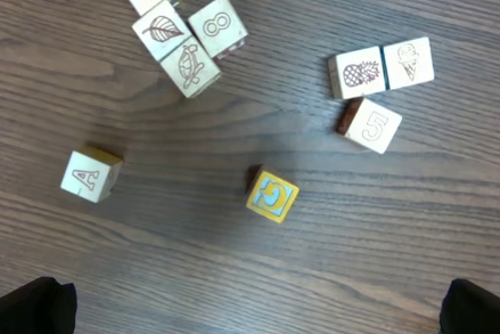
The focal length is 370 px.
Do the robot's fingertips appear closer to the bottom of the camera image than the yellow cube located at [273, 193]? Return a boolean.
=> True.
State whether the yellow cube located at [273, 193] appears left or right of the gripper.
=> Right.
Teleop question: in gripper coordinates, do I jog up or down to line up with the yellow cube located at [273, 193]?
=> Down.
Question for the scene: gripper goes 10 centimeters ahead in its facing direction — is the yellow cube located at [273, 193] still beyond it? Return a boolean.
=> True
